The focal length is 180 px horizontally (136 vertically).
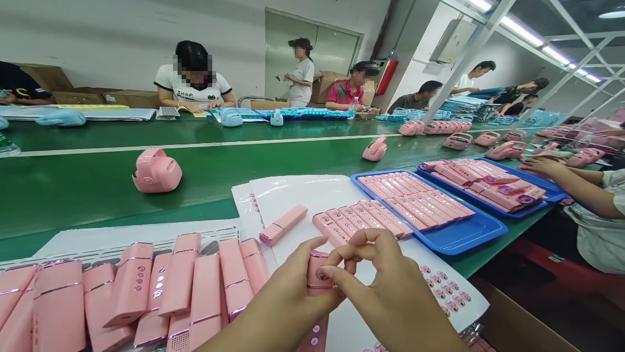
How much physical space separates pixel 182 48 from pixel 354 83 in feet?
4.43

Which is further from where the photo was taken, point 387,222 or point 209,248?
point 387,222

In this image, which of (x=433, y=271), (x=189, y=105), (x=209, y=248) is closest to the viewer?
(x=209, y=248)

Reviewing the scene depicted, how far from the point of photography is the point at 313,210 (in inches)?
15.67

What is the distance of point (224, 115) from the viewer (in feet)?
2.90

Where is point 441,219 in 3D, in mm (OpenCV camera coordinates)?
(313, 140, 452)

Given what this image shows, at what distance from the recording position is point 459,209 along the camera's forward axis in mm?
503

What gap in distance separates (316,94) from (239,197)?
3.35 m

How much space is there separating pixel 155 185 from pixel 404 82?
4043 millimetres

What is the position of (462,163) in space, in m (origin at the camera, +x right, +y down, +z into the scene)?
(0.542, -0.063, 0.672)

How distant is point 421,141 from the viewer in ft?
4.47

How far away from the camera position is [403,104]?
7.647ft

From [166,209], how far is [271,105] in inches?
78.17

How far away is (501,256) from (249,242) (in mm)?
1271

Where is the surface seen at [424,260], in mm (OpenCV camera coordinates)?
(213, 214, 356)

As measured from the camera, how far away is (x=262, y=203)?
40.9 cm

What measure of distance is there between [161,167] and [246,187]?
0.20 m

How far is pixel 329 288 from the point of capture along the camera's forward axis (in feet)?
0.59

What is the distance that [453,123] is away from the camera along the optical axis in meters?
1.50

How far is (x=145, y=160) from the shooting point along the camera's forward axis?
352 millimetres

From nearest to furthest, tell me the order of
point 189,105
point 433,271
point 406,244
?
point 433,271, point 406,244, point 189,105

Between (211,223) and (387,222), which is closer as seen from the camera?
(211,223)

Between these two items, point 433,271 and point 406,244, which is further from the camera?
point 406,244
